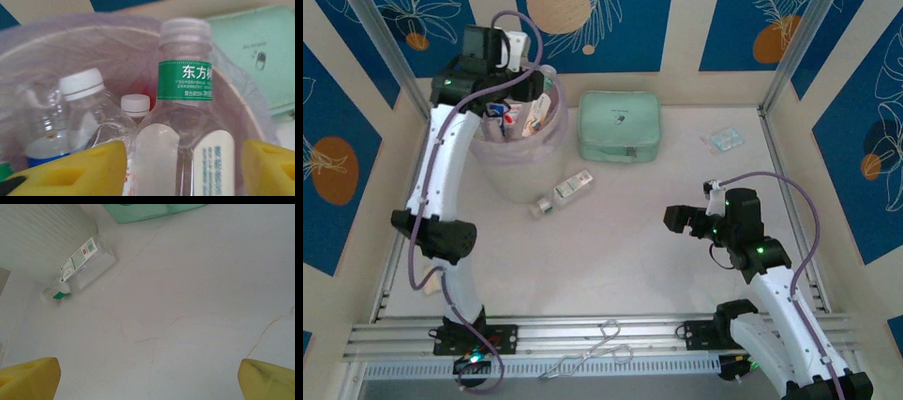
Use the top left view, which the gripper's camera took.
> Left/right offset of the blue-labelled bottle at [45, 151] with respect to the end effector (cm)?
left by 12.0 cm
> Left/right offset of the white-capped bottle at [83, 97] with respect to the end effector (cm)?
left by 8.4 cm
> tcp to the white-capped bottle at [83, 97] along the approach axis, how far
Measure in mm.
90 mm
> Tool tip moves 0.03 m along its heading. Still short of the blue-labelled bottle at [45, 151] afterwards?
yes
